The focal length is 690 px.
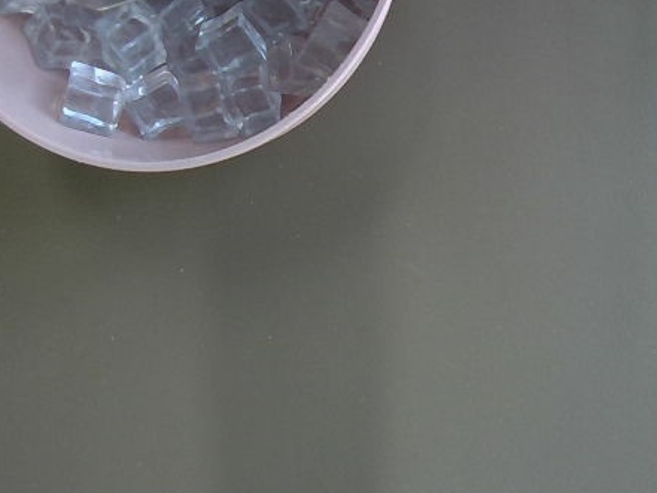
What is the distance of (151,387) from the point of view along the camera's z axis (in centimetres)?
37.2

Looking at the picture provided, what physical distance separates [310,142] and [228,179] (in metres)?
0.046

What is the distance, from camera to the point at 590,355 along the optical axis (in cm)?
32.3

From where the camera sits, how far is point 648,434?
0.320 m

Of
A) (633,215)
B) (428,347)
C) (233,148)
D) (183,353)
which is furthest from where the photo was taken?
(183,353)

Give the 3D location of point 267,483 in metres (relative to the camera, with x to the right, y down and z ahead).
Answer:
(-0.031, 0.123, 0.362)

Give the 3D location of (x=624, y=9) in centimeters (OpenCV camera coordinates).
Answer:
(13.7, -11.0, 31.0)

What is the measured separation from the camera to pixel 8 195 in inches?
15.00

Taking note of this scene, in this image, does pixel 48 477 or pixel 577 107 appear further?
pixel 48 477

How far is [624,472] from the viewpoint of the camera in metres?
0.324

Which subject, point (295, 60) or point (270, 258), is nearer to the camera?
point (295, 60)

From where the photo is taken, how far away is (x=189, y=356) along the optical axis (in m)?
0.366

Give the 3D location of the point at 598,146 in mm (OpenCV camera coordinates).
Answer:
(127, -47, 316)

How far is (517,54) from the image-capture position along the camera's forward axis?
1.053 feet

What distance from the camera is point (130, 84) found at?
30.7 cm

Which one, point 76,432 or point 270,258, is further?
point 76,432

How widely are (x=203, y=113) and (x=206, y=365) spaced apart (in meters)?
0.133

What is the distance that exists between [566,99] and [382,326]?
0.142m

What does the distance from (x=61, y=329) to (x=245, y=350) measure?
0.332 feet

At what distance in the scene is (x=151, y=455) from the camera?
0.375m

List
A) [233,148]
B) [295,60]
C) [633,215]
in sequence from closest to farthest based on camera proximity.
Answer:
[233,148]
[295,60]
[633,215]

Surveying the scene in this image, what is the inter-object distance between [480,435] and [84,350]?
0.212 m

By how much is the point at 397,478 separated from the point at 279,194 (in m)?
0.156
